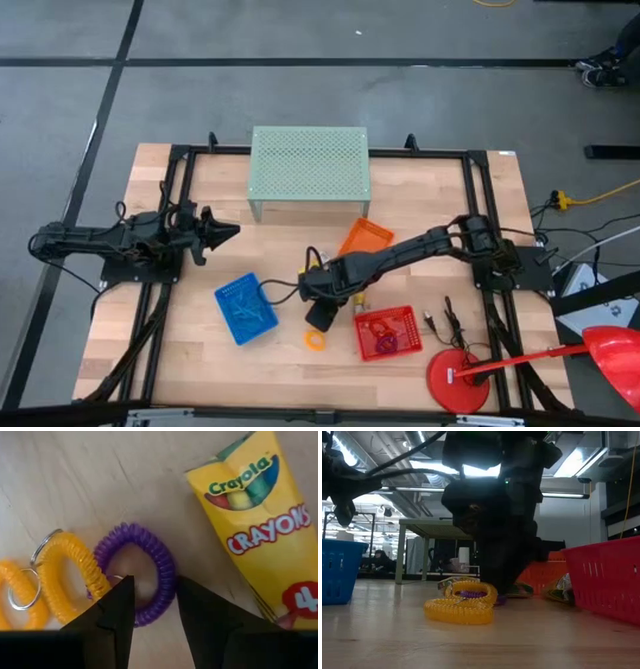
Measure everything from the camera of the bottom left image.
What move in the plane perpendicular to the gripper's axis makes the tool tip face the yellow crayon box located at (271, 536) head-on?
3.6 centimetres to the right; 3.4 centimetres up.

